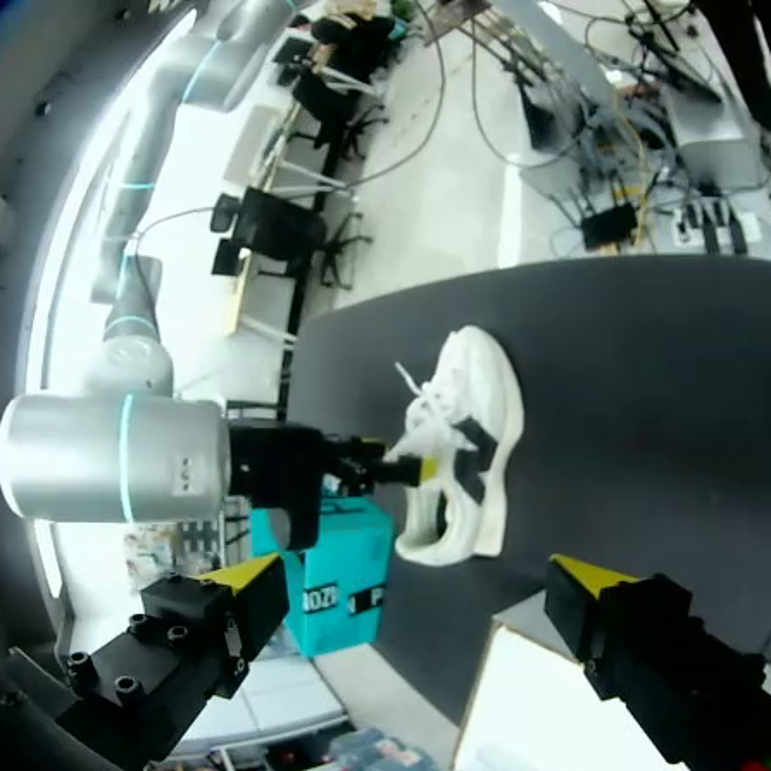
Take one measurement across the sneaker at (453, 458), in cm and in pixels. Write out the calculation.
Physical size ≈ 27.7 cm
Endpoints: (443, 564), (467, 328)
Size in the image = √((467 - 443)² + (564 - 328)²) = 237 px
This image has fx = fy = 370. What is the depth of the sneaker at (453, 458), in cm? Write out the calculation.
Depth = focal length · physical size / size in the image = 370 · 27.7 / 237 = 43.2 cm
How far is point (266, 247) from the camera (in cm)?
200.9
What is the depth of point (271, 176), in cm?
226.3
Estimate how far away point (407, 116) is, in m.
2.10
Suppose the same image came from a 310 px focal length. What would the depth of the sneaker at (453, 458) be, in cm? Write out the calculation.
Depth = focal length · physical size / size in the image = 310 · 27.7 / 237 = 36.2 cm
